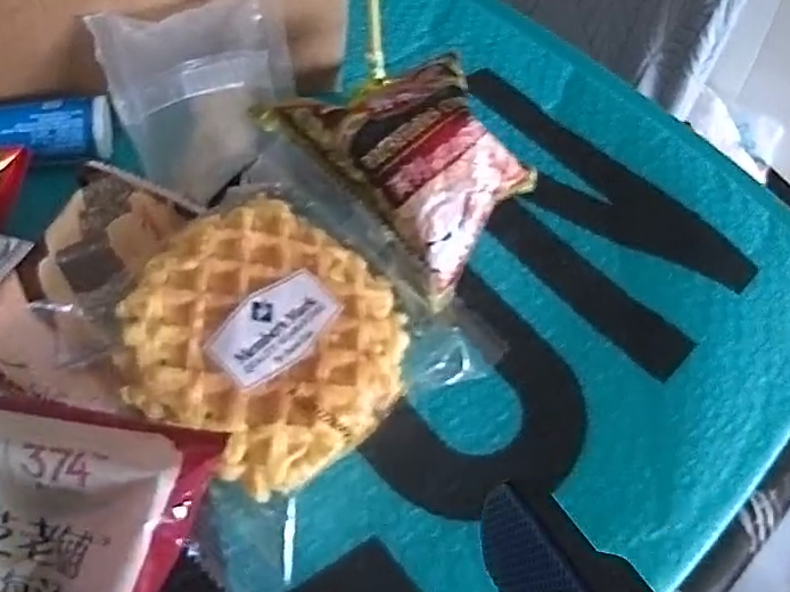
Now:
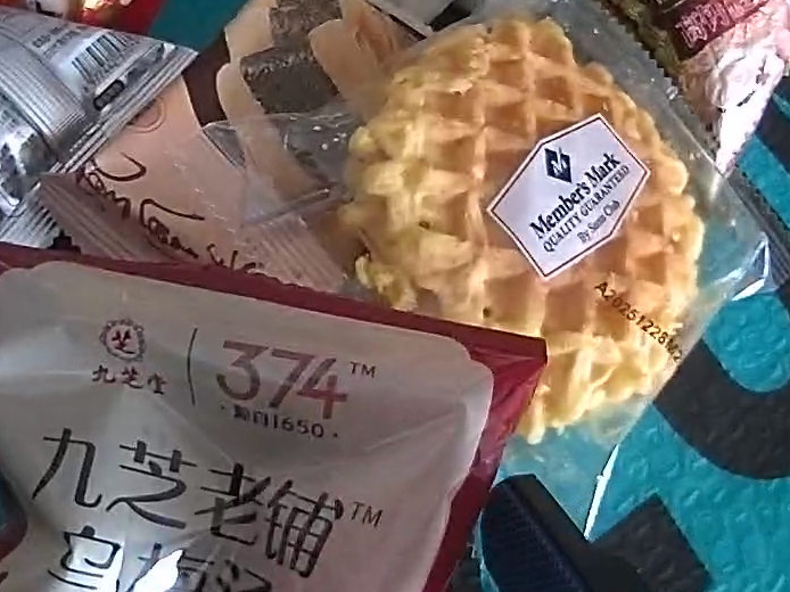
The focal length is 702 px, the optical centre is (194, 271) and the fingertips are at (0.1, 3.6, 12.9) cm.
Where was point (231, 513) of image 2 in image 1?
[41, 547]
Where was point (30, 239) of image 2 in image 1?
out of view
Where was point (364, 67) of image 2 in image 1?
[146, 247]
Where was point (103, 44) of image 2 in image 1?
out of view
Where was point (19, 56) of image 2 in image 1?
out of view
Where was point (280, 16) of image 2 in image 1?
[86, 216]
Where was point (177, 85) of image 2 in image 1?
[11, 276]
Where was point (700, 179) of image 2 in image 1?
[407, 300]
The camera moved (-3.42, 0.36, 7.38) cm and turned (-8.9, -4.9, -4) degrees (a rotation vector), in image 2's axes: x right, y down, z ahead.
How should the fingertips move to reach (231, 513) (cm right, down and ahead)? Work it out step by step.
In image 1: (41, 547)
Lens distortion: too large to triangulate
Depth by eye: about 10.3 cm
Right of the camera: about 0.6 cm
Down from the camera: about 3.7 cm
From the fingertips = (right, down, depth) - fingertips = (0.6, 3.7, 10.3) - (0.1, 3.6, 12.9) = (0.5, 0.1, -2.6) cm
Between the fingers? maybe
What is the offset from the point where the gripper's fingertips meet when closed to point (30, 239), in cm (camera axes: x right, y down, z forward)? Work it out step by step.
In image 1: out of view, so can't triangulate
Depth by eye: about 15.0 cm
Right of the camera = (x - centre x) * depth / focal length = (30 - 194) * 15.0 / 702 = -3.5 cm
Down from the camera = (y - centre y) * depth / focal length = (239 - 271) * 15.0 / 702 = -0.7 cm
From the fingertips = (right, down, depth) - fingertips = (-3.5, -0.7, 15.0) - (0.1, 3.6, 12.9) = (-3.6, -4.3, 2.1) cm
Between the fingers? no
